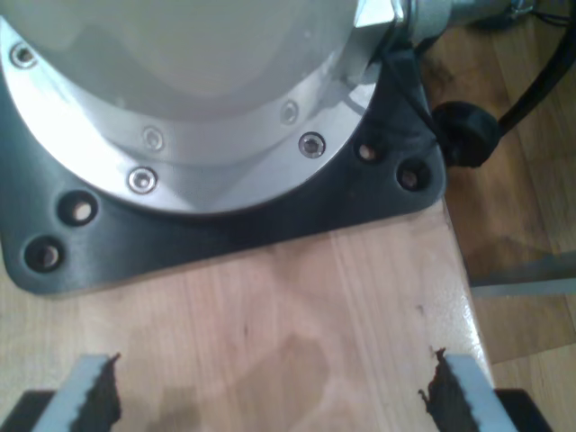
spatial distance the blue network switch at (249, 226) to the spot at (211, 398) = Blue network switch not found
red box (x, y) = No red box visible
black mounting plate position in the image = (220, 231)
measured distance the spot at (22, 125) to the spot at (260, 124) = 10.3 cm
